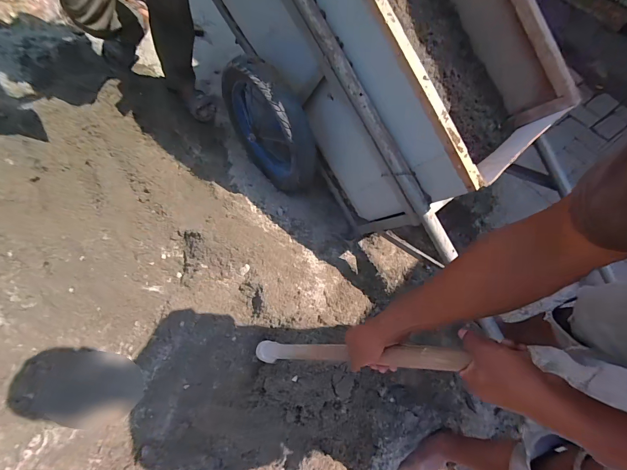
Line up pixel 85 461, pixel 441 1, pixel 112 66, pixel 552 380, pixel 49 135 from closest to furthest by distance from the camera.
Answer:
pixel 552 380 < pixel 85 461 < pixel 441 1 < pixel 49 135 < pixel 112 66

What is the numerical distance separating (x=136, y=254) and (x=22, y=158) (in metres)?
0.498

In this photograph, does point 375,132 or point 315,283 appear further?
point 315,283

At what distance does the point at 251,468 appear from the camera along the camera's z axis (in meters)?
0.821

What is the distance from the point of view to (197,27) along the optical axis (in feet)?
6.027

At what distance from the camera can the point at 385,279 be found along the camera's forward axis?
115.1 centimetres

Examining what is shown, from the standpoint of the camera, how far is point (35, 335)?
0.872m

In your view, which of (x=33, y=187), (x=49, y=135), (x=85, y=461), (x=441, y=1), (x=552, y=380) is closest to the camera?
(x=552, y=380)

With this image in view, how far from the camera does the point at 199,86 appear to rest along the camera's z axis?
1545 mm

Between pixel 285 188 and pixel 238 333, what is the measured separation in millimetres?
576

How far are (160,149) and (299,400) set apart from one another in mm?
1134

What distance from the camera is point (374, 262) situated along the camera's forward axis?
1193mm

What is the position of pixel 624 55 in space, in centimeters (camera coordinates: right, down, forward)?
(147.0, -84.6, 156.0)

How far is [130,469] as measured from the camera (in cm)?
84.3

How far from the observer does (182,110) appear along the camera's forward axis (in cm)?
141.2

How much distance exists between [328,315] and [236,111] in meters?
0.808

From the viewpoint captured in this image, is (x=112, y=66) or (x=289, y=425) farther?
(x=112, y=66)

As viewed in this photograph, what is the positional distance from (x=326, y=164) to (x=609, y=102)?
4.790 feet

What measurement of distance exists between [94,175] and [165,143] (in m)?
0.302

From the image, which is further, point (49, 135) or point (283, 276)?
point (49, 135)

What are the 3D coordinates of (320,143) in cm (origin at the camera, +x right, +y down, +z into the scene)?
(2.5, -31.2, 112.6)

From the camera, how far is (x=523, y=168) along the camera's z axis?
45.30 inches

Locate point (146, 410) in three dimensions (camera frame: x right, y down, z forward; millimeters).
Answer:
(-446, 469, 883)
